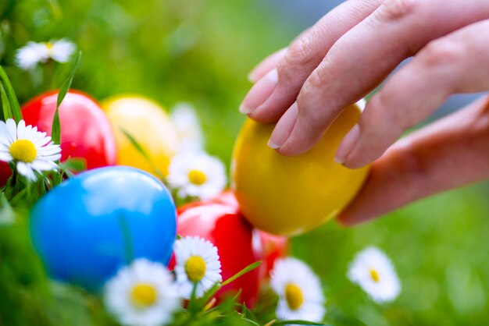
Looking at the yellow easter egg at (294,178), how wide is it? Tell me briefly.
About 1.7 inches across.

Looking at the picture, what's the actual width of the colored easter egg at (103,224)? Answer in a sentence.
I'd put it at 1.9 inches.

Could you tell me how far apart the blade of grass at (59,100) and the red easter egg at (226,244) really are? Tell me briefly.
approx 3.3 inches

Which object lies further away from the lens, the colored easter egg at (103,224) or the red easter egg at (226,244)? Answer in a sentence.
The more distant is the red easter egg.

